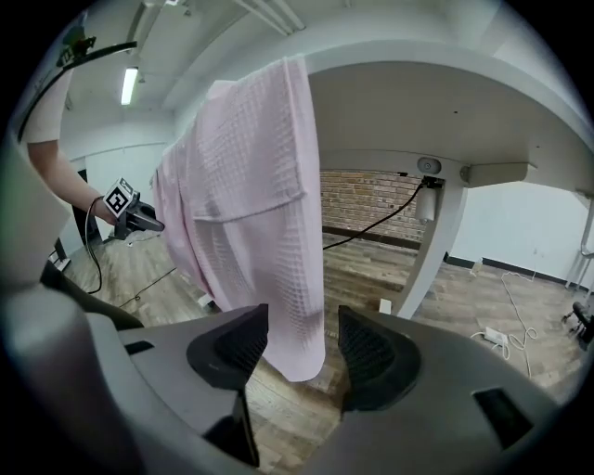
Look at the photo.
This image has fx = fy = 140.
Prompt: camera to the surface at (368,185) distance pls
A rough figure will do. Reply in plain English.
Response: Seen from the camera, the surface at (368,185) lies at a depth of 53 in.

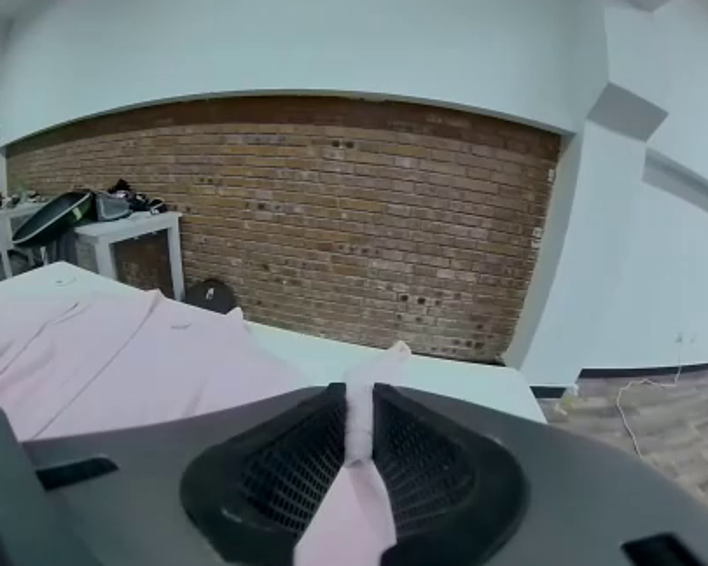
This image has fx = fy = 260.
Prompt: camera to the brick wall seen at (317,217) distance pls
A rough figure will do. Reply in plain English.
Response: Seen from the camera, the brick wall seen at (317,217) lies at a depth of 53 in.

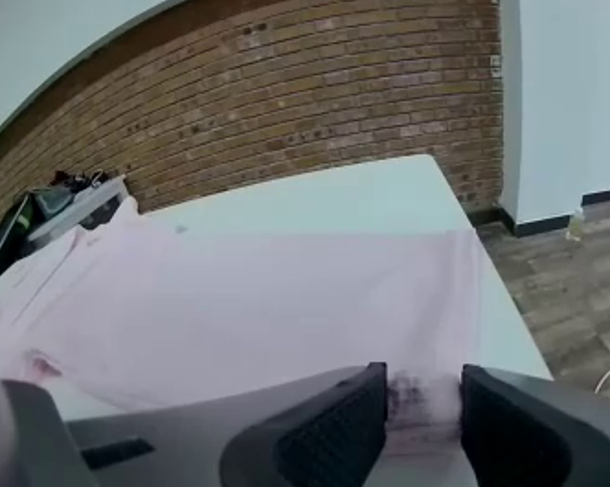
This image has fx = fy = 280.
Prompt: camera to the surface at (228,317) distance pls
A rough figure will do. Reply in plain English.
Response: Seen from the camera, the surface at (228,317) lies at a depth of 8 in.

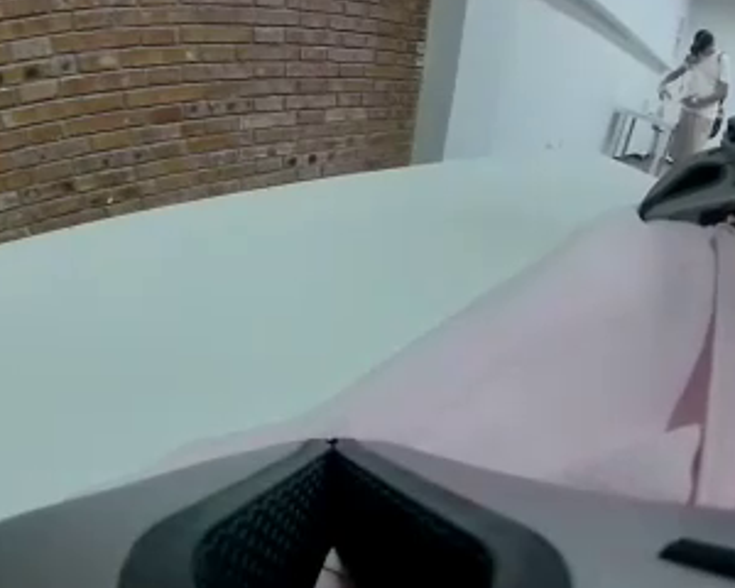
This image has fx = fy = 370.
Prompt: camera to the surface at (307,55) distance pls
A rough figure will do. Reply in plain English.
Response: Seen from the camera, the surface at (307,55) lies at a depth of 45 in.

